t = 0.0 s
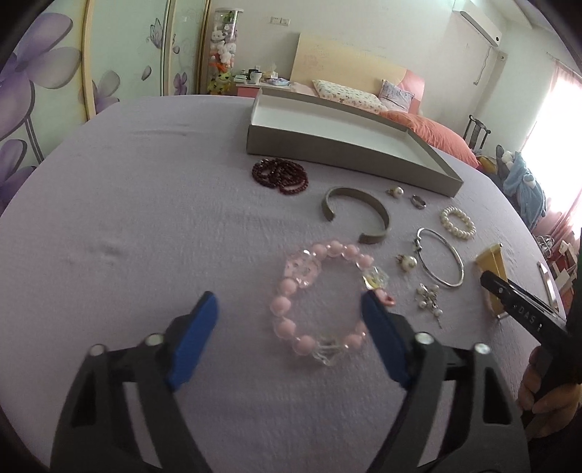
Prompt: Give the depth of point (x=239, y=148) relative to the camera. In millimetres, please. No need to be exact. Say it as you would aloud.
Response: two hundred thirty-seven millimetres

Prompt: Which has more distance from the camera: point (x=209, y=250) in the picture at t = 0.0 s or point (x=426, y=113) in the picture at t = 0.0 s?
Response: point (x=426, y=113) in the picture at t = 0.0 s

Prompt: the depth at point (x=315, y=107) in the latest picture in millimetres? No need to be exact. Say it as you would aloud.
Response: three hundred sixty-nine millimetres

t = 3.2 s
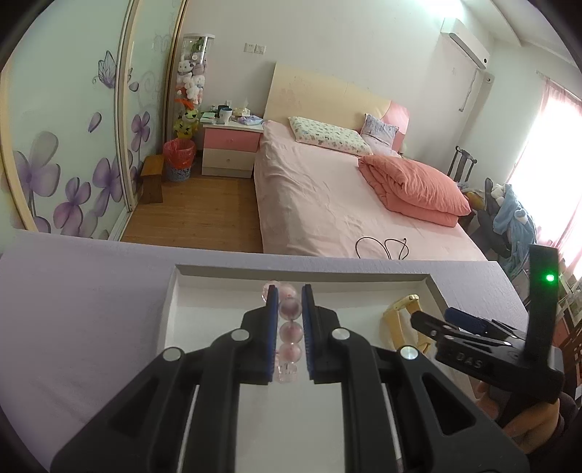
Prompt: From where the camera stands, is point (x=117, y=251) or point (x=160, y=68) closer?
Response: point (x=117, y=251)

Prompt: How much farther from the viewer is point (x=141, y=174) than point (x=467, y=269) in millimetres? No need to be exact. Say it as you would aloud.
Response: eight hundred eleven millimetres

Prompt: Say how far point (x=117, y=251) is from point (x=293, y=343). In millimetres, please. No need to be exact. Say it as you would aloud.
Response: two hundred thirty-four millimetres

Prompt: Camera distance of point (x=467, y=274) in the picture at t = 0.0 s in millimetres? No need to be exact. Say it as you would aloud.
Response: one hundred eighty-four millimetres

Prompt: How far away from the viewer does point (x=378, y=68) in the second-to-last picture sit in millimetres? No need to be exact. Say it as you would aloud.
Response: one thousand six hundred fifty-nine millimetres

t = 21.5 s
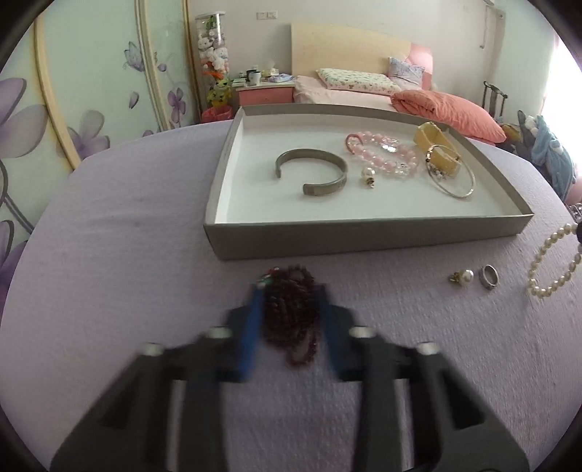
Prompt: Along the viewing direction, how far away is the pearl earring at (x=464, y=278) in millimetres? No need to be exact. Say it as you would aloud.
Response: one hundred twenty-four millimetres

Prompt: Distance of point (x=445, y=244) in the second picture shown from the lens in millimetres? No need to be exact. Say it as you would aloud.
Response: one thousand sixty-one millimetres

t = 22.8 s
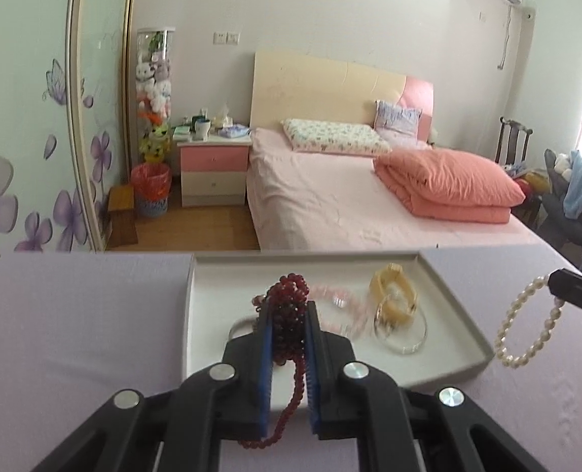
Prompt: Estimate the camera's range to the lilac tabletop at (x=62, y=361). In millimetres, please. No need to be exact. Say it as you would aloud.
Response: two hundred forty millimetres

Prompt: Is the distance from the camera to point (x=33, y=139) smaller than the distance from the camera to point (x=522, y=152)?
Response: yes

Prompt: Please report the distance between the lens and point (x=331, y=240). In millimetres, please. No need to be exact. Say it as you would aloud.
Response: one thousand seventy-three millimetres

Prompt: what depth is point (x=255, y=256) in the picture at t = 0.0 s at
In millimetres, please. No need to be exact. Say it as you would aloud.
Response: one hundred forty-nine millimetres

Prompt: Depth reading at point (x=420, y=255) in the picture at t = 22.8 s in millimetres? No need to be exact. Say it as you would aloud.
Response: four hundred forty millimetres

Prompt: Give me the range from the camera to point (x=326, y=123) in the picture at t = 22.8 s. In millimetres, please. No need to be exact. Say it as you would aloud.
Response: two thousand seventy-six millimetres

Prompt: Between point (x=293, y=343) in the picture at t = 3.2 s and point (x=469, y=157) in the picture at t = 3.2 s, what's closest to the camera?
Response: point (x=293, y=343) in the picture at t = 3.2 s

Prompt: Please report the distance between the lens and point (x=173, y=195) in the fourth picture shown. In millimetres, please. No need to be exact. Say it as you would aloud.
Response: two thousand eighty-six millimetres

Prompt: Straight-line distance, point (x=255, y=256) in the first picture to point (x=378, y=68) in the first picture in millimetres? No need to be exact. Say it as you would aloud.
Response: two thousand four hundred eighty-six millimetres

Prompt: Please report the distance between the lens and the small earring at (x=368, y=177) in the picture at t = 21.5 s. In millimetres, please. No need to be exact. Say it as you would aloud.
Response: one hundred ninety-one millimetres

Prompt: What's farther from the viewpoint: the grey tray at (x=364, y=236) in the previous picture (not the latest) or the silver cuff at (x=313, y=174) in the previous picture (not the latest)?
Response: the silver cuff

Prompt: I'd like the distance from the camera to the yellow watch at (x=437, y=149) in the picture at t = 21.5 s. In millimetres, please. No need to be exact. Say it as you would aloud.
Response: two hundred ten millimetres

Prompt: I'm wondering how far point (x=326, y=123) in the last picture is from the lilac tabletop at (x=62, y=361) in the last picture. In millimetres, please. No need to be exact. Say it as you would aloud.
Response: two thousand one hundred fifteen millimetres

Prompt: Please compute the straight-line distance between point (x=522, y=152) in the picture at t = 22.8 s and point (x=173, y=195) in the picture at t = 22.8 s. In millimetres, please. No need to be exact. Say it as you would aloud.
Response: three thousand eighty-four millimetres

